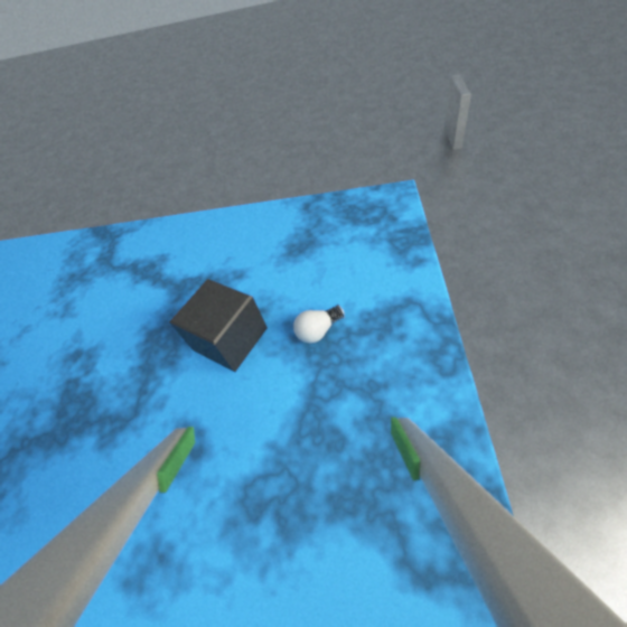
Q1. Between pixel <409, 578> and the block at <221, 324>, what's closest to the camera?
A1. Pixel <409, 578>.

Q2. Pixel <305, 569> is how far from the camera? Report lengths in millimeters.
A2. 195 millimeters.

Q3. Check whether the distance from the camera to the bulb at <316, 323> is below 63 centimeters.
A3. Yes.

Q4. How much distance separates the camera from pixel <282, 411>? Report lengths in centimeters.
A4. 24.8 centimeters.

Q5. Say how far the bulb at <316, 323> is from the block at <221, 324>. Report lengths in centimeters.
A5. 6.5 centimeters.

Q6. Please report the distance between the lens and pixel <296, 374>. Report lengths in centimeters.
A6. 26.3 centimeters.

